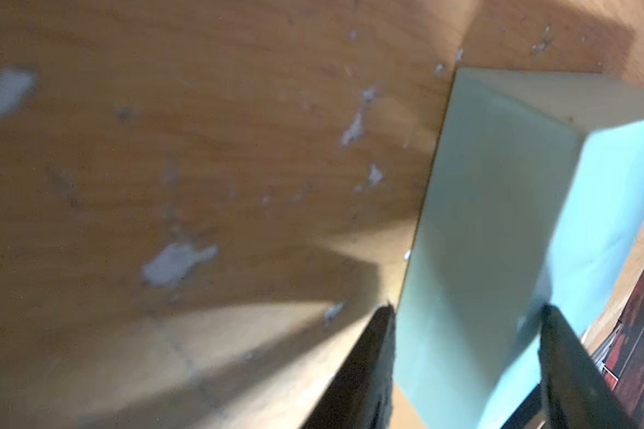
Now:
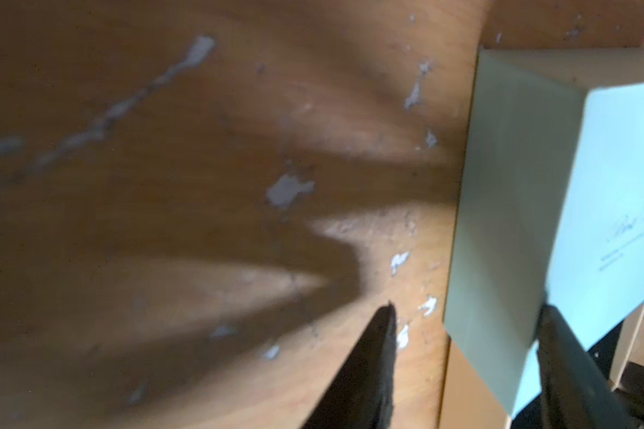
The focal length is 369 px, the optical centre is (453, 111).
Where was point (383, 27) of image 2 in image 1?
[315, 48]
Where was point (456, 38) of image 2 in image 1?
[410, 57]
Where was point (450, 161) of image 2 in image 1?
[400, 196]
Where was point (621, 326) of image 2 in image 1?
hidden
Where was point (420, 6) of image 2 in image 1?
[365, 20]
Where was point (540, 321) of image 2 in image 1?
on the gripper
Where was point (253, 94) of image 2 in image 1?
[112, 148]
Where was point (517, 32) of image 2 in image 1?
[480, 47]
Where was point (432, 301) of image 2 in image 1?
hidden
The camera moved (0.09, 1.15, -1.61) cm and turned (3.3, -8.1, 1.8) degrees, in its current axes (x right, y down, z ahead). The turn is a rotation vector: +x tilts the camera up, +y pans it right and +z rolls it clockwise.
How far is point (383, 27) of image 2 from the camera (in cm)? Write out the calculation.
In image 1: (315, 48)
Lens distortion: small
Corrected for the turn = (315, 48) rotated by (-3.3, 8.1, -1.8) degrees = (371, 75)
Disparity in y = 75 - 27 = 48 px
Pixels from centre = 75 - 111 = -36 px
Depth = (focal length · move down - pixels from centre · move ahead) / disparity = (369 · 1.15 - (-36) · (-1.61)) / 48 = (424.35 - 57.96) / 48 = 366.39 / 48 = 7.6 cm
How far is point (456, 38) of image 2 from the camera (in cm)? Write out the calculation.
In image 1: (410, 57)
Lens distortion: small
Corrected for the turn = (410, 57) rotated by (-3.3, 8.1, -1.8) degrees = (461, 79)
Disparity in y = 79 - 38 = 41 px
Pixels from centre = 79 - 111 = -32 px
Depth = (focal length · move down - pixels from centre · move ahead) / disparity = (369 · 1.15 - (-32) · (-1.61)) / 41 = (424.35 - 51.52) / 41 = 372.83 / 41 = 9.1 cm
